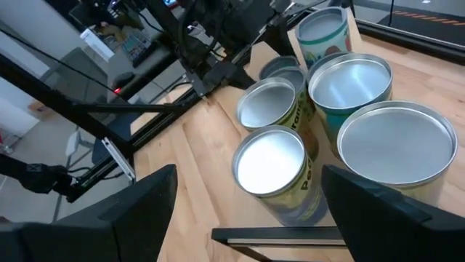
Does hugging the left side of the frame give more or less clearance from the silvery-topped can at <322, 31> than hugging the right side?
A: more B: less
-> A
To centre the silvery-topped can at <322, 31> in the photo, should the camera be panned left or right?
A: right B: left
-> A
